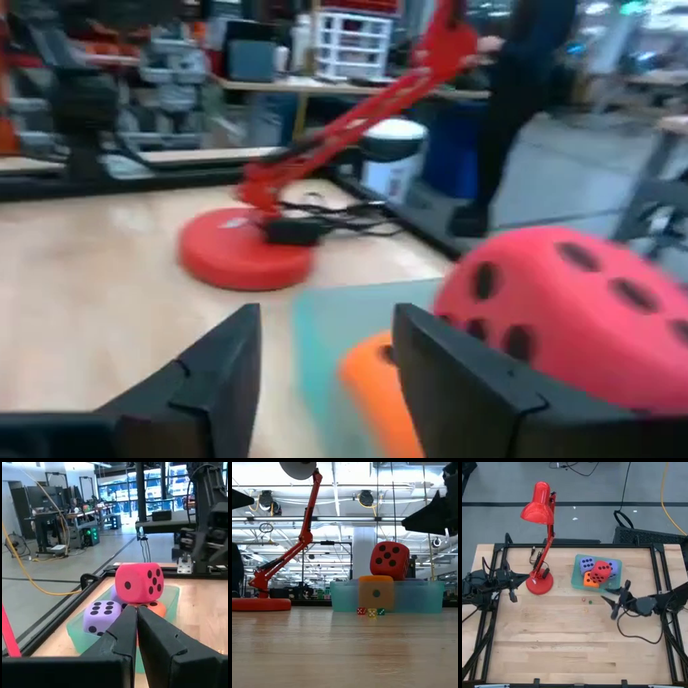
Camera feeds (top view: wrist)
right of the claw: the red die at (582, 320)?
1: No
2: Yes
2
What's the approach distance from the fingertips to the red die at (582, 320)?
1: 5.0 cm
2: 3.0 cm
2
